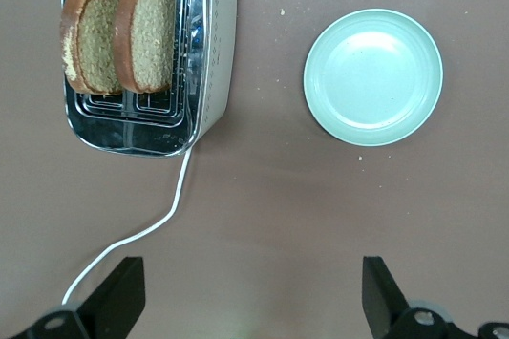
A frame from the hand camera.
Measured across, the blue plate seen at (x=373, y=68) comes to 198 mm.
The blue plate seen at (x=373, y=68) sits 546 mm from the camera.
